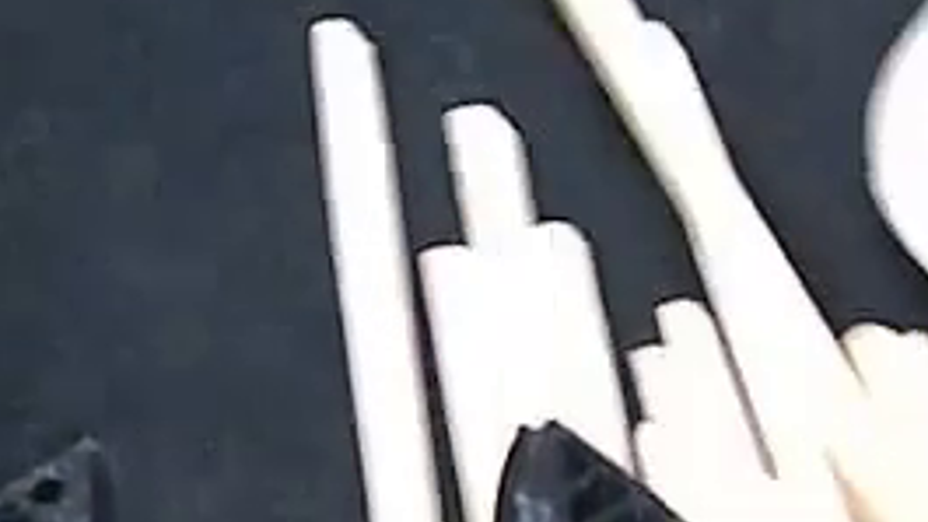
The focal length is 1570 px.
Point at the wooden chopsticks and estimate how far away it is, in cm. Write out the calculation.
Pixel: (537, 317)
Endpoints: (431, 354), (603, 321)
Apparent size = sqrt((603 - 431)^2 + (354 - 321)^2) = 175 px
Physical size: about 2.0 cm
Depth = focal length * physical size / apparent size = 1570 * 2.0 / 175 = 17.9 cm
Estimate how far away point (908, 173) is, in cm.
18.0
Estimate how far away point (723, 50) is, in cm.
18.9
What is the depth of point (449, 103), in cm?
19.1
